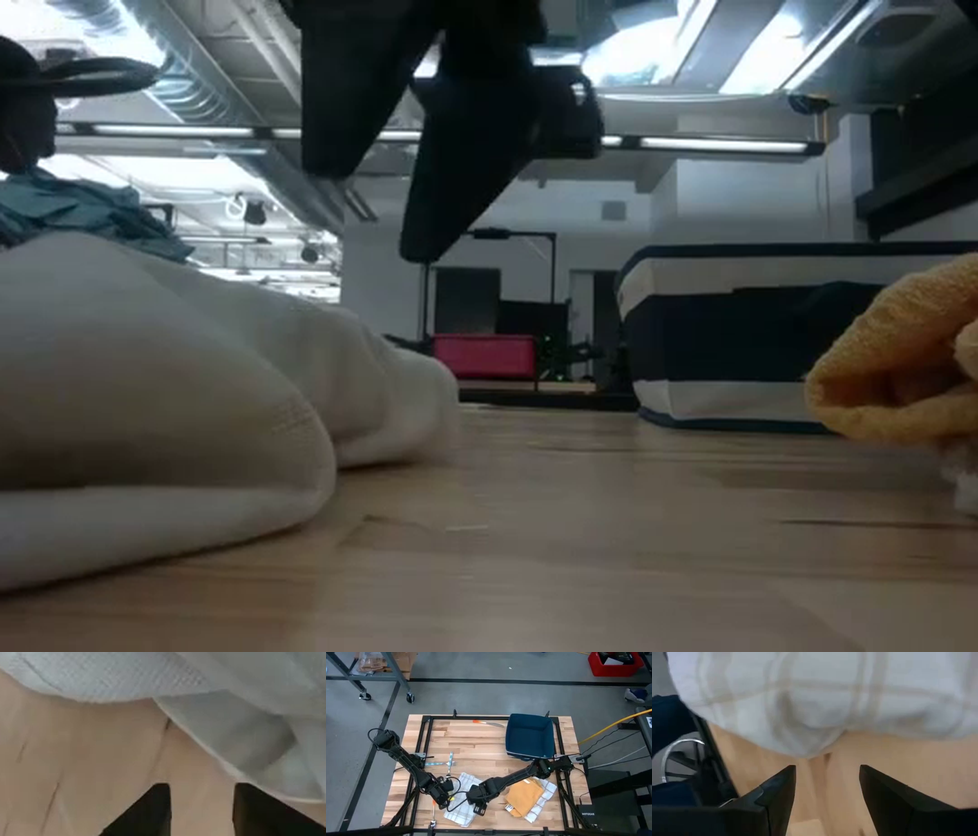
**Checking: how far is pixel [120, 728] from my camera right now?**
12.1 centimetres

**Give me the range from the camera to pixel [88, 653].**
10.8 centimetres

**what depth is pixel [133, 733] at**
12.3 centimetres

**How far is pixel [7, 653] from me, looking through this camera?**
10.8 centimetres

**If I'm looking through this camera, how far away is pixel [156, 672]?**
11.0 centimetres

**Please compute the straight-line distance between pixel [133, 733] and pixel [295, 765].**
5.2 centimetres

